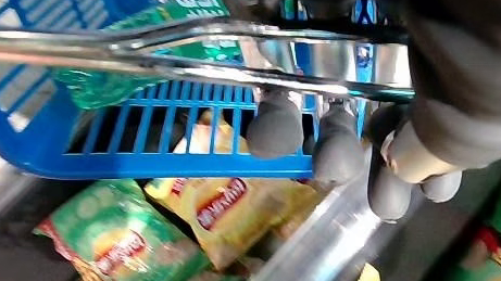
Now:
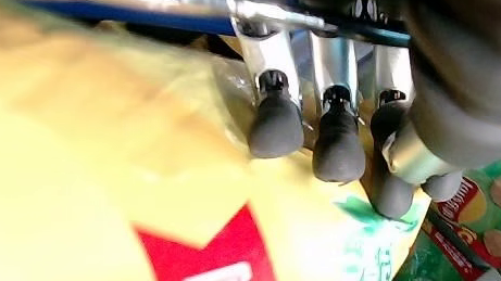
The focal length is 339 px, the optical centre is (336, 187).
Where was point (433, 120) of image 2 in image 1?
on the gripper
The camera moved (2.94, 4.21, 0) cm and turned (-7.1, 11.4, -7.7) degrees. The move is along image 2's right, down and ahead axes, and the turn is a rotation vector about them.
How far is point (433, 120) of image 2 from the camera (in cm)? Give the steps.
In image 1: it moves with the camera, so can't triangulate
Depth ≈ 7.3 cm
